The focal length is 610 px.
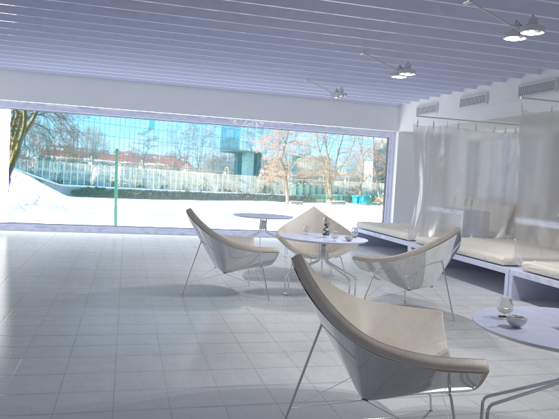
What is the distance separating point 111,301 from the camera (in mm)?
4993

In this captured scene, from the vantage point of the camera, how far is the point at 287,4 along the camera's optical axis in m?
4.99

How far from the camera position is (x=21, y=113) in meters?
11.1

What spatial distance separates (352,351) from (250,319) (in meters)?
2.40

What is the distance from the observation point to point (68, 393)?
9.63ft

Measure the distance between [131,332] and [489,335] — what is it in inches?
100

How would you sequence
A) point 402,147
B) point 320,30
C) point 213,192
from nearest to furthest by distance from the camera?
point 320,30, point 402,147, point 213,192

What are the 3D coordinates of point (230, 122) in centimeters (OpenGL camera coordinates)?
(-82, 148, -1038)

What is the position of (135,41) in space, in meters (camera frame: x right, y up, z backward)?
(-1.57, 1.83, -6.75)

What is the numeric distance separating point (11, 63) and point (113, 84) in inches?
60.5

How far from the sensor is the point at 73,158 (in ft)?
37.3

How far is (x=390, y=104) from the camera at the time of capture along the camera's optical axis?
35.7 ft

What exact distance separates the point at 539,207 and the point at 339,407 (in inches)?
156

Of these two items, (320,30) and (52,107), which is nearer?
(320,30)

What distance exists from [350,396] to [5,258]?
5.10 m

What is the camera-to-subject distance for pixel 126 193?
38.2 ft

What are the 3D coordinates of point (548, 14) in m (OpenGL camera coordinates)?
(2.12, 1.54, -4.79)

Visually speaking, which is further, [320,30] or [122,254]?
[122,254]

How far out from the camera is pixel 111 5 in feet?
17.5

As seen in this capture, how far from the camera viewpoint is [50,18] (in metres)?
5.88

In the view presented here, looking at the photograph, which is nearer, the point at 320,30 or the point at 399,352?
the point at 399,352

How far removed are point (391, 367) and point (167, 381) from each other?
55.6 inches

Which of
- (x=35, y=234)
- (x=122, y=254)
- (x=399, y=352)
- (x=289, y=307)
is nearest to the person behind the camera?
(x=399, y=352)
